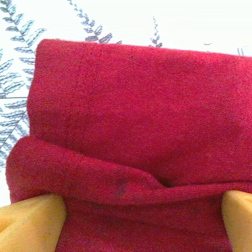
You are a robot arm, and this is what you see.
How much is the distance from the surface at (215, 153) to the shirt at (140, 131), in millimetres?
36 mm
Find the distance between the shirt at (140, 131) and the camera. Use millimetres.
93 mm
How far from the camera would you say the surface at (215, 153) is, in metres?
0.091 m
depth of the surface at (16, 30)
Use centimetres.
10.1 cm
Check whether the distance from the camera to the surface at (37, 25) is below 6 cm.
No
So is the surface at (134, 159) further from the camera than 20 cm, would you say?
No
